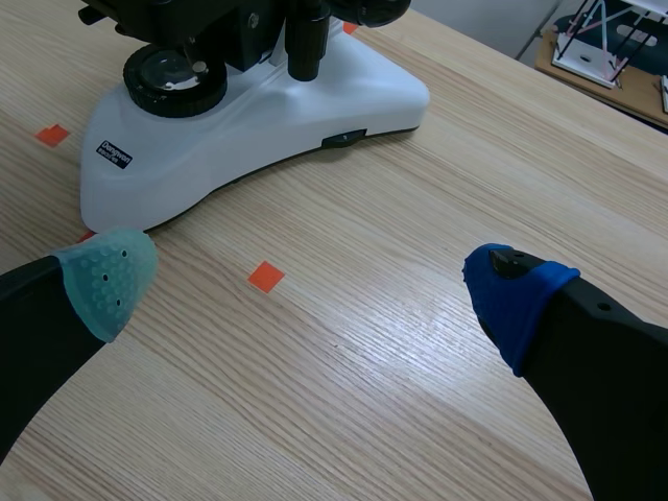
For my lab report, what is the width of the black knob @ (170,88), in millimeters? around 64 mm
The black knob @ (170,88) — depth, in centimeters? around 25.5 cm
